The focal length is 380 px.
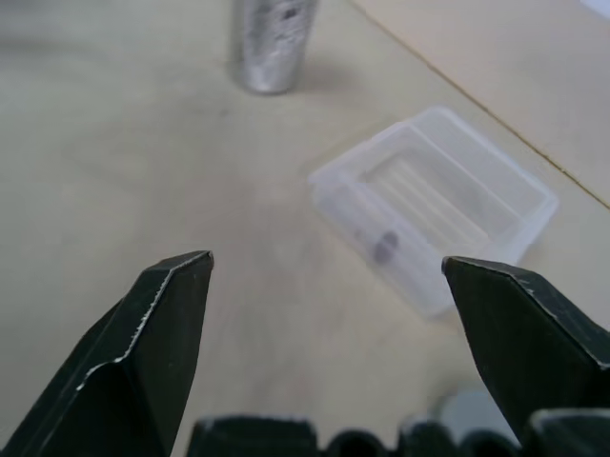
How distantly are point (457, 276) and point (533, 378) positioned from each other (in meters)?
0.033

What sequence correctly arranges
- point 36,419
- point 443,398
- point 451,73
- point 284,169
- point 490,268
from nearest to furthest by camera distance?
point 36,419, point 490,268, point 443,398, point 284,169, point 451,73

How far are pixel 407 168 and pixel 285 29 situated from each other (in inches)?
4.87

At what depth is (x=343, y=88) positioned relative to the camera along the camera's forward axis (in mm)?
304

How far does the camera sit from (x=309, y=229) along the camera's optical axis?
216 millimetres

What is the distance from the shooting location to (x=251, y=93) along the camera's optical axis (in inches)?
10.79

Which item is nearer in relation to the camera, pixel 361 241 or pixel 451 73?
pixel 361 241

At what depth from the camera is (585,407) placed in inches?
2.31

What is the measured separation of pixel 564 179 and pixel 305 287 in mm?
243

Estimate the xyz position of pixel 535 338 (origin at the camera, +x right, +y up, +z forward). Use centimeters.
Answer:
(4.2, -2.0, 6.8)

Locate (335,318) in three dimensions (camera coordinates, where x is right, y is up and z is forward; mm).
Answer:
(17, -45, 187)

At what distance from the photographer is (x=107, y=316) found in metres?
0.065

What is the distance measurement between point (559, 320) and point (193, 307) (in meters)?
0.073

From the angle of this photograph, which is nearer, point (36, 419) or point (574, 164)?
point (36, 419)

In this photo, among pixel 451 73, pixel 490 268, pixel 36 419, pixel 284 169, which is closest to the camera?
pixel 36 419

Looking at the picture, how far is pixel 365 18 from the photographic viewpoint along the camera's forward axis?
0.385m

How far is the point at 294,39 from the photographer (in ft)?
0.826

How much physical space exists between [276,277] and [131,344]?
0.439 ft

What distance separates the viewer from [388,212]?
0.778 ft

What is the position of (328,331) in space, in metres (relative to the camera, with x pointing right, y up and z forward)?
(0.013, -0.050, 0.181)

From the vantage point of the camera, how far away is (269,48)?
10.03 inches

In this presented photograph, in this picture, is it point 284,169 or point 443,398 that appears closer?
point 443,398

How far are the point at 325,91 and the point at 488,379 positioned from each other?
25.6 centimetres
